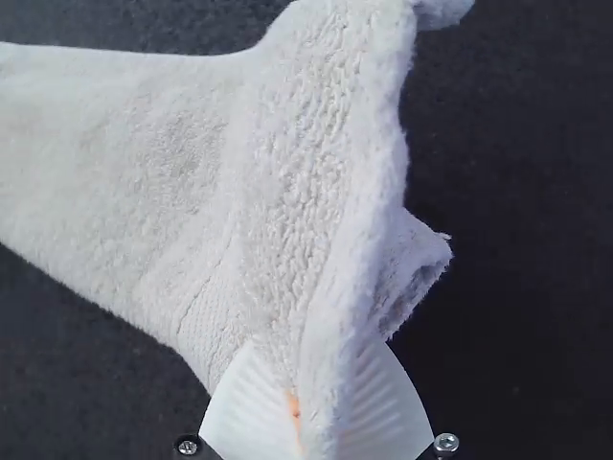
Of the surface at (544, 47) and the surface at (202, 16), the one nearer the lens is the surface at (544, 47).
By my estimate, the surface at (155, 86) is 21.2 cm from the camera.
Comparing the surface at (556, 139) with the surface at (120, 19), the object at greater depth is the surface at (120, 19).
The surface at (423, 175) appears at a camera distance of 17.9 cm.
By my estimate, the surface at (465, 137) is 17.7 cm from the camera.
The surface at (556, 139) and the surface at (423, 175) are 5.2 cm apart.
